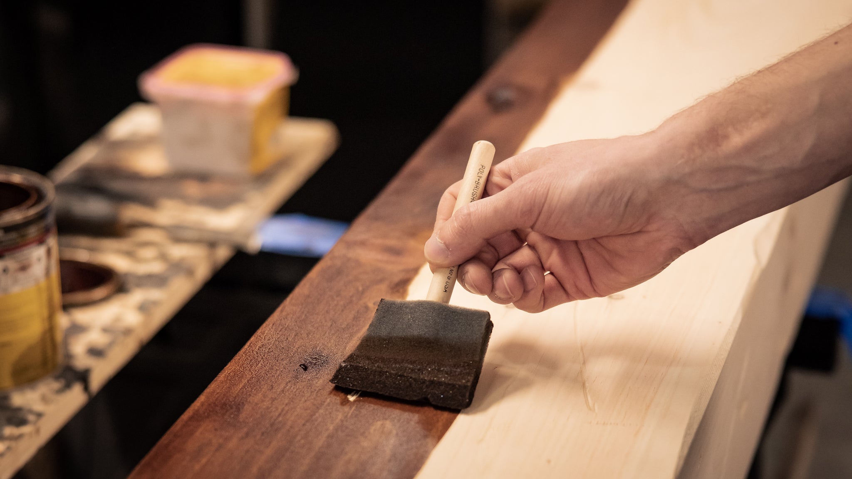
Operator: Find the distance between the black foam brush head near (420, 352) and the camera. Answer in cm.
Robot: 58.0
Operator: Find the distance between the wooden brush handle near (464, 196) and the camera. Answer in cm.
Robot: 61.9
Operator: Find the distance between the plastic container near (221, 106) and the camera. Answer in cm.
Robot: 95.1
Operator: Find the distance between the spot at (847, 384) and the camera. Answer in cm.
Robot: 120.1
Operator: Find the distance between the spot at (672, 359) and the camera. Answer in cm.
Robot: 59.9
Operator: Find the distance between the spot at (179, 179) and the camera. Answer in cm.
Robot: 97.8
